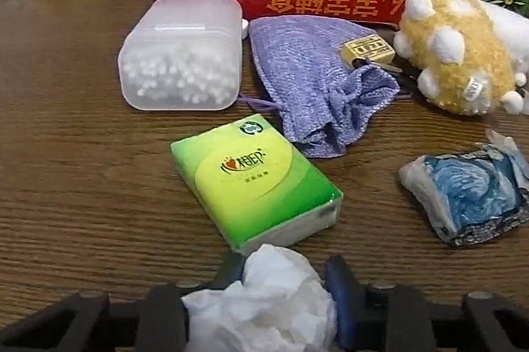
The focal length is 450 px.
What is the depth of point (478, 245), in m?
0.190
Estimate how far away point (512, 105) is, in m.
0.235
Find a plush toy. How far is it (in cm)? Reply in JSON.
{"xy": [461, 56], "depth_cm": 22.9}
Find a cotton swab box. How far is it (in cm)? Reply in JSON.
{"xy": [182, 62], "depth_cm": 22.3}
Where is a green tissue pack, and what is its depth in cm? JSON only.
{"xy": [252, 181], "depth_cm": 18.2}
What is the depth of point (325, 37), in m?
0.292
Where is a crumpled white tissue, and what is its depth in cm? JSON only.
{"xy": [266, 324], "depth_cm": 10.4}
